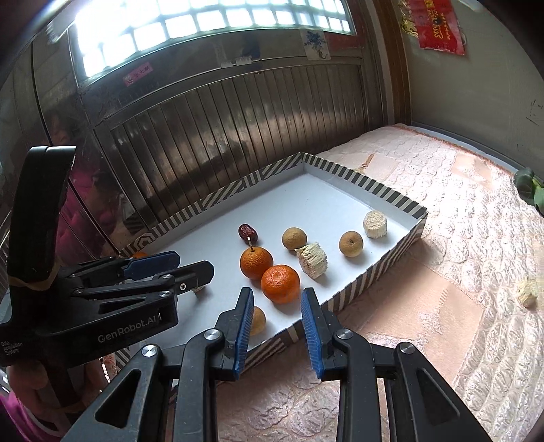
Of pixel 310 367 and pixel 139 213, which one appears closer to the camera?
pixel 310 367

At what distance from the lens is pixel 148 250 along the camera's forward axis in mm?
273

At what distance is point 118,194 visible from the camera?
260 mm

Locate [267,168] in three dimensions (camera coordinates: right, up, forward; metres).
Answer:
(-0.009, 0.110, 0.305)

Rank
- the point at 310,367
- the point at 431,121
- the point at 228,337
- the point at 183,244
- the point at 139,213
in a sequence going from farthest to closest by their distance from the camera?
the point at 431,121
the point at 139,213
the point at 183,244
the point at 310,367
the point at 228,337

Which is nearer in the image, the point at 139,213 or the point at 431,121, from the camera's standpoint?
the point at 139,213

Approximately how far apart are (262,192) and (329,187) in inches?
4.05

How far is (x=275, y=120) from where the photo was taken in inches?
14.37

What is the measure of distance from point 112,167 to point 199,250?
19.7 cm

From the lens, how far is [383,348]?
69 millimetres

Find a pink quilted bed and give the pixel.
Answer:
(458, 238)

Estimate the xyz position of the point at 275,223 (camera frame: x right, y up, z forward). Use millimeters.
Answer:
(3, 23, 260)

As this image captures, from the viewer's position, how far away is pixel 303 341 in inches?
5.93

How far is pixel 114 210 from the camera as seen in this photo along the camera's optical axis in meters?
0.268

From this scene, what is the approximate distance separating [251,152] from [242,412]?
0.394m

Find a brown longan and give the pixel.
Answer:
(257, 320)

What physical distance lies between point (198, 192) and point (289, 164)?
167mm

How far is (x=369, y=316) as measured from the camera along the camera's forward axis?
0.492 ft

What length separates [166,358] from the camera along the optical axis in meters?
0.064
